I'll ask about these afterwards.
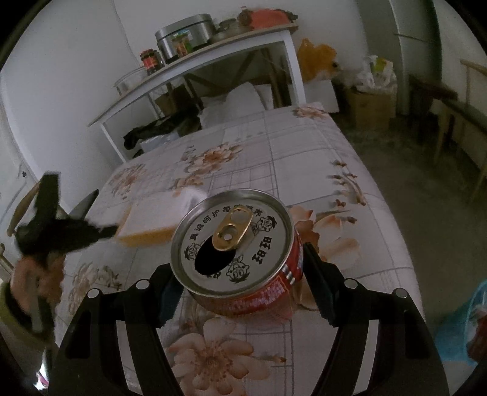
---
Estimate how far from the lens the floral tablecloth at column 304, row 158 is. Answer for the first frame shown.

0.257m.

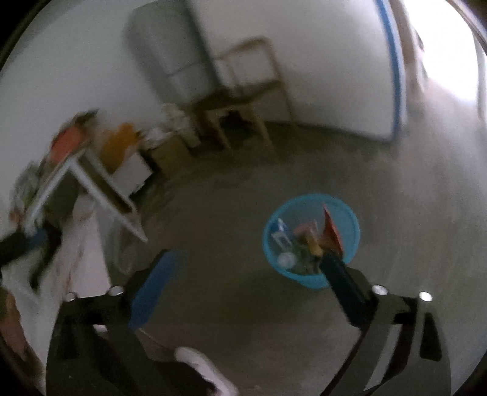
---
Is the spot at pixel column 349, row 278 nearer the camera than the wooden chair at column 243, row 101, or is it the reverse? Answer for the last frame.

The spot at pixel column 349, row 278.

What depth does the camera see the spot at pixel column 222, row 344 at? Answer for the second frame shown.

It's 0.493m away.

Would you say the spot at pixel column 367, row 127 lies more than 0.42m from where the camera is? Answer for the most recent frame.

yes

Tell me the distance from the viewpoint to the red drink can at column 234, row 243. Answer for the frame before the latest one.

The camera is 0.076m from the red drink can at column 234, row 243.

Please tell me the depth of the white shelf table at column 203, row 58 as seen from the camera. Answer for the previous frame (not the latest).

Maybe 0.548m.

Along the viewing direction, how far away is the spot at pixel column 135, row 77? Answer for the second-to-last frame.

Maybe 0.831m.

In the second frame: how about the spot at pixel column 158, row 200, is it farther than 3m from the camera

no

